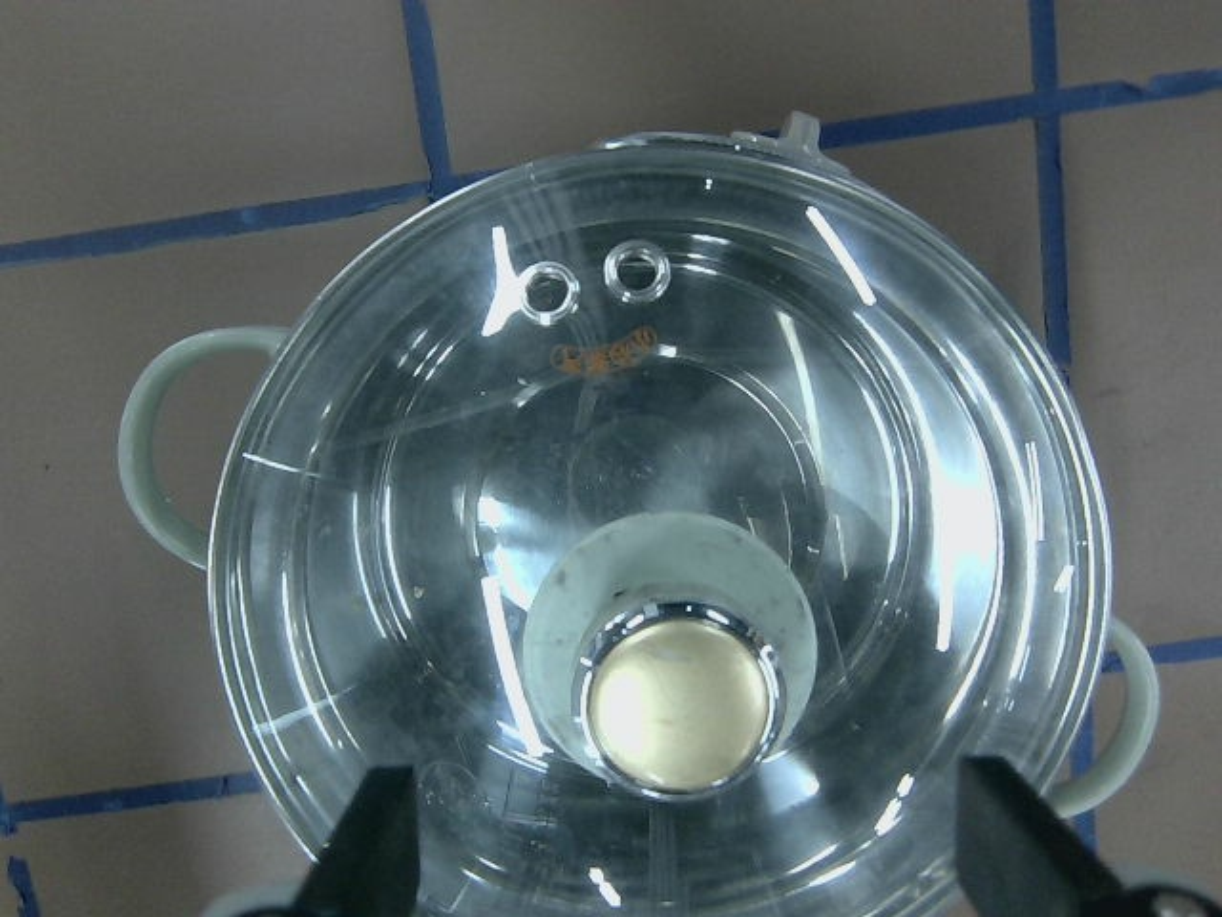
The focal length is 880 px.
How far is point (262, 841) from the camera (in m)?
0.398
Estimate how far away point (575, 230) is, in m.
0.236
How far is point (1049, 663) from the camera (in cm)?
25.1
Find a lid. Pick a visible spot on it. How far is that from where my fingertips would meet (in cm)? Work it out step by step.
Where the fingertips would meet: pixel (682, 784), depth ≈ 16.0 cm
Lid: pixel (816, 514), depth ≈ 30.3 cm
Ahead = object depth - fingertip depth = 30.3 - 16.0 = 14.3 cm
Right of the fingertips ≈ 5.6 cm
Down from the fingertips ≈ -3.9 cm
Straight-line distance = sqrt(ahead^2 + right^2 + down^2) = sqrt(14.3^2 + 5.6^2 + (-3.9)^2) = 15.8 cm
